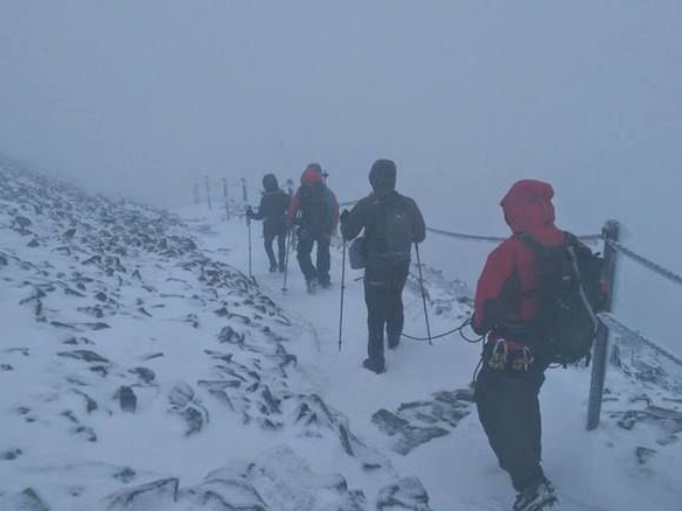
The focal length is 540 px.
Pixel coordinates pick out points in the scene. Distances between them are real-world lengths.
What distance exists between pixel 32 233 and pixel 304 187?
5709 millimetres

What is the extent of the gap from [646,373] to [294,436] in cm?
694

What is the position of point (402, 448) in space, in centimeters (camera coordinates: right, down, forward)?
(62, 197, 548)

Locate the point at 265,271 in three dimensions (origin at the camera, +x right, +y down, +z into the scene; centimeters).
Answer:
(-191, 40, 1369)

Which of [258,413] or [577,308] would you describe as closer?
[577,308]

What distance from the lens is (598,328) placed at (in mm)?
5022

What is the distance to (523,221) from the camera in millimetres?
4421

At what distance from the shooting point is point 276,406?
536 centimetres

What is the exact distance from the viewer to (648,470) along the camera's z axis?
189 inches

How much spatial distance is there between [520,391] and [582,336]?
77 centimetres

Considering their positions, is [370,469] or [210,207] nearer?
[370,469]

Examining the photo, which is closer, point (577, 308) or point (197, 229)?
point (577, 308)

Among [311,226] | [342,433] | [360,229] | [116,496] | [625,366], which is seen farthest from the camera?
[311,226]

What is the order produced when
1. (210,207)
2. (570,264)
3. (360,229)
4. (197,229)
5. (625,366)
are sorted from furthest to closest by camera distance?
(210,207)
(197,229)
(625,366)
(360,229)
(570,264)

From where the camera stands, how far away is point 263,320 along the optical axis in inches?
327

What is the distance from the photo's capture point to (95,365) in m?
5.29

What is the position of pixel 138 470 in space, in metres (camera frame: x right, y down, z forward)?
(-1.42, 1.51, 3.79)

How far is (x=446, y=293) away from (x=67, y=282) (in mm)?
7116

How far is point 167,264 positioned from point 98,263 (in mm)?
1603

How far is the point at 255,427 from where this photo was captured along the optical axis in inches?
192

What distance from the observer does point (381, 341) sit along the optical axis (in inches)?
290

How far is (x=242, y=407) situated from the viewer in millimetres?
5153

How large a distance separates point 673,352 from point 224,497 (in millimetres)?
3378
